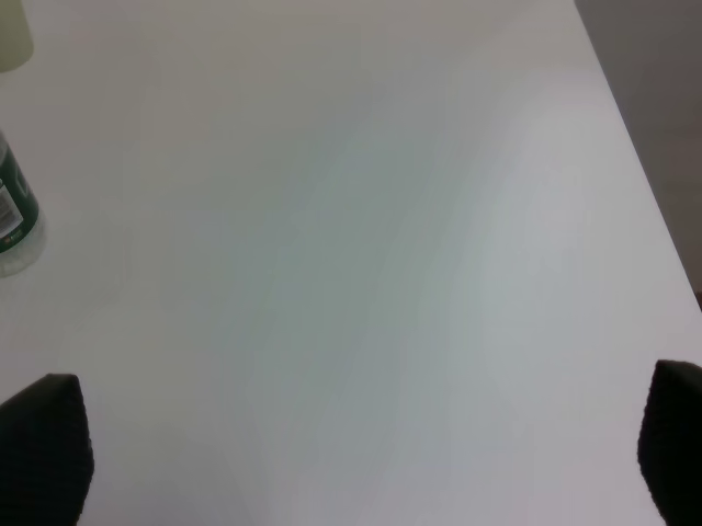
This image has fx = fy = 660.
Query: Identify whichever of the point at 454,341 and the point at 616,34 lies farther from the camera.
Result: I think the point at 616,34.
Query: Compare the depth of the point at 505,107 and the point at 310,442. Which is farther?
Result: The point at 505,107.
Query: Check which of the point at 584,31 and the point at 329,311 is farther from the camera.
Result: The point at 584,31.
Query: 250 mm — is the point at 134,496 closer than that to the camera? (yes/no)
Result: No.
Query: How distant is the point at 454,341 from the point at 310,442 (mm)?
Result: Just about 106 mm.
